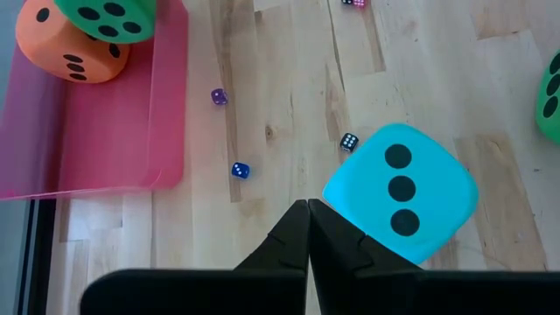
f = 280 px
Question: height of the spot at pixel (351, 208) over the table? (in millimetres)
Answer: 79mm.

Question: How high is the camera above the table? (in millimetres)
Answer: 273mm.

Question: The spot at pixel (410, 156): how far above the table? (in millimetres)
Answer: 79mm.

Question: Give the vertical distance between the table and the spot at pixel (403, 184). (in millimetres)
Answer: 79mm.

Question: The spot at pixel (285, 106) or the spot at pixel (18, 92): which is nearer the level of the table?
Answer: The spot at pixel (285, 106).

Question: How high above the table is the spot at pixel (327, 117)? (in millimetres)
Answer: 0mm.

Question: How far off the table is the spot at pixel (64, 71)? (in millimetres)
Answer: 45mm.

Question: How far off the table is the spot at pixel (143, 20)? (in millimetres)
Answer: 68mm.

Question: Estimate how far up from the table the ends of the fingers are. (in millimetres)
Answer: 162mm.

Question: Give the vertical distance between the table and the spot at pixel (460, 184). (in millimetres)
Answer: 79mm.

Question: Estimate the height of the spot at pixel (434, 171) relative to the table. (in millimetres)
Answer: 79mm.

